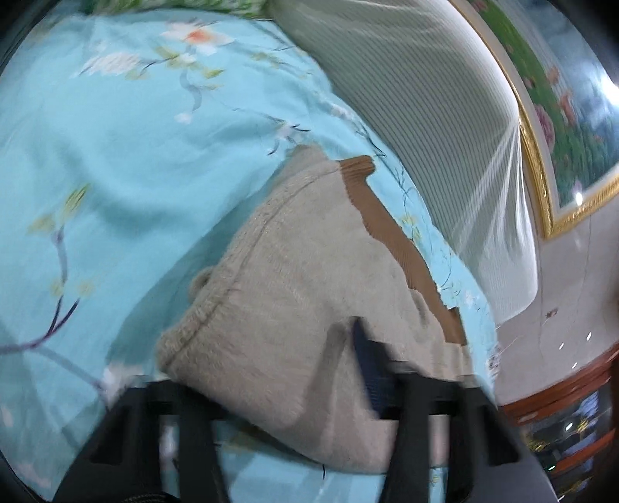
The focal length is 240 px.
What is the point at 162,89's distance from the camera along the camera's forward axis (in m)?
0.135

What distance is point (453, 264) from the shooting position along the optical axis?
1.751ft

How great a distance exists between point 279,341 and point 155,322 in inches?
2.49

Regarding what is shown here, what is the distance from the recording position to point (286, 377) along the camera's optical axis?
81mm

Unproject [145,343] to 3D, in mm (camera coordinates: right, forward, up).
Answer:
(-75, 89, -40)

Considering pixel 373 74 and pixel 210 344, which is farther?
pixel 373 74

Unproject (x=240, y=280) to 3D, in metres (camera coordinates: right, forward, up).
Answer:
(-0.024, 0.089, -0.009)

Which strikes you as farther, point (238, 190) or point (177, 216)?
point (238, 190)

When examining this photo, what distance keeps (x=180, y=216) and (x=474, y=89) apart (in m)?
0.481

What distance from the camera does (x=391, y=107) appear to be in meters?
0.339

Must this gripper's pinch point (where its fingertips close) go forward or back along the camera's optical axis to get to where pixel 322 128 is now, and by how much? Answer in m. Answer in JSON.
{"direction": "forward", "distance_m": 0.143}

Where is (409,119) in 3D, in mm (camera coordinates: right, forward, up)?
(190, 344, 247)

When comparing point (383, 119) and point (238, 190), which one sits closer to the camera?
point (238, 190)

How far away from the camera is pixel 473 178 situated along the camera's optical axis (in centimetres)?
43.8

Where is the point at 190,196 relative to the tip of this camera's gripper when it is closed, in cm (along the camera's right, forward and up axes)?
(-7.0, 0.2, 7.3)

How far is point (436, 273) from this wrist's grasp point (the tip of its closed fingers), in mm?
389

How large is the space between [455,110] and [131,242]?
49.7 cm

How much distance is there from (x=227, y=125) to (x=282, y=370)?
0.626ft

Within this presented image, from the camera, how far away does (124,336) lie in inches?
3.23

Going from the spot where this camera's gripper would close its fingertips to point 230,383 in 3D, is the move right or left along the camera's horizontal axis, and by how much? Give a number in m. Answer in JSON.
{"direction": "left", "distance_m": 0.023}

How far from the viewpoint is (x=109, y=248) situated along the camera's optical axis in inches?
3.45

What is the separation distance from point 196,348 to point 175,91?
8.05 inches

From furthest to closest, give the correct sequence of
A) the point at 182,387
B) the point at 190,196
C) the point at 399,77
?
the point at 399,77 → the point at 190,196 → the point at 182,387

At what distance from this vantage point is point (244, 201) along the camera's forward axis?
0.536ft

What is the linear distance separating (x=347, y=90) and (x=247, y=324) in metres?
0.424

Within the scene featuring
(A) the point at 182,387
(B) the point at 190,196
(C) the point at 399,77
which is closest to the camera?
(A) the point at 182,387

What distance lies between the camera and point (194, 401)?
5.8 centimetres
